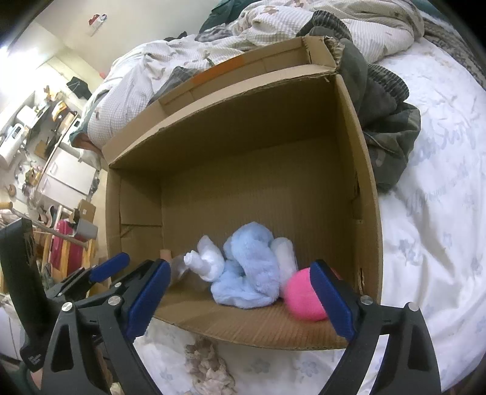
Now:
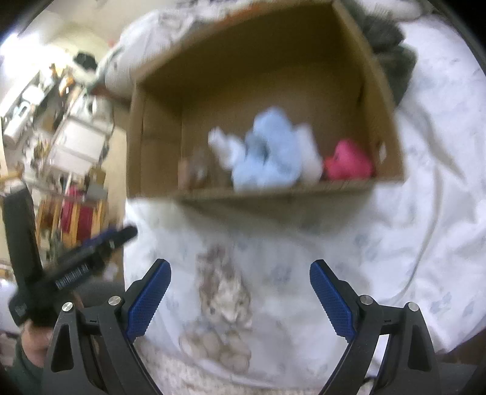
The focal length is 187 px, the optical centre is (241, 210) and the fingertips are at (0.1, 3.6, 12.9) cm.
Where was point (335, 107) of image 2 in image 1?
[325, 199]
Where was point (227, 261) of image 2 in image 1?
[213, 355]
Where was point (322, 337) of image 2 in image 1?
out of view
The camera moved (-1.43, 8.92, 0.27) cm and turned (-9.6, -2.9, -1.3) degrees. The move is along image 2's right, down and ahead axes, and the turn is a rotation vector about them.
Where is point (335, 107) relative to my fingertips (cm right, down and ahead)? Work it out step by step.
In image 1: (325, 199)
Lens distortion: too large to triangulate
Depth by eye: about 17.4 cm
Right of the camera: about 11.0 cm
Down from the camera: about -12.1 cm
Offset = (right, down, depth) - fingertips = (11.0, -12.1, 17.4) - (0.1, 3.6, 12.9) = (10.9, -15.7, 4.5) cm
Between the fingers? no
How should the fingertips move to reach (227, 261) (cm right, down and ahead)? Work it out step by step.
In image 1: (213, 355)
Lens distortion: too large to triangulate
Depth by eye: about 21.2 cm
Right of the camera: about -1.6 cm
Down from the camera: about 6.0 cm
Offset = (right, down, depth) - fingertips = (-1.6, 6.0, 21.2) - (0.1, 3.6, 12.9) = (-1.7, 2.4, 8.3) cm
Between the fingers? no
